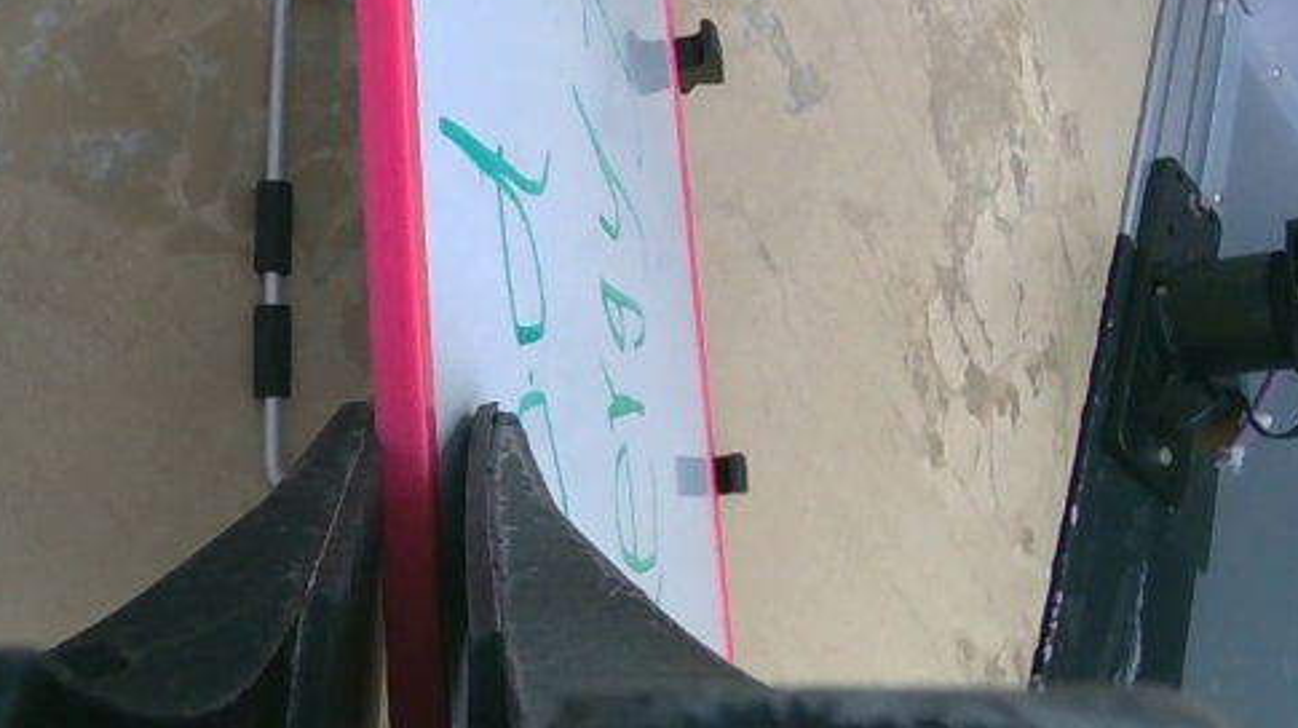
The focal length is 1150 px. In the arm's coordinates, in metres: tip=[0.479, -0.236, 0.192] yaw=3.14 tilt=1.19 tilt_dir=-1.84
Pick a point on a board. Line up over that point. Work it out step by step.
Board: pixel (525, 135)
Spot straight below the gripper: (81, 495)
Offset right in the picture ~ 0.028 m
Offset up in the picture ~ 0.053 m
Picture right, in the arm's axes = (cos(yaw), sin(yaw)) = (cos(3.14), sin(3.14)) = (-1.000, 0.002)
Picture up, in the arm's axes = (-sin(yaw), cos(yaw)) = (-0.002, -1.000)
Move = offset right * picture right + offset up * picture up = 0.028 * (-1.000, 0.002) + 0.053 * (-0.002, -1.000) = (-0.028, -0.053) m
Goal = tip + move = (0.479, -0.236) + (-0.028, -0.053) = (0.451, -0.289) m
Distance to move = sqrt((-0.028)**2 + (-0.053)**2) = 0.060 m
Lined up before the move (within 0.02 m)? 0.060 >= 0.02, so no
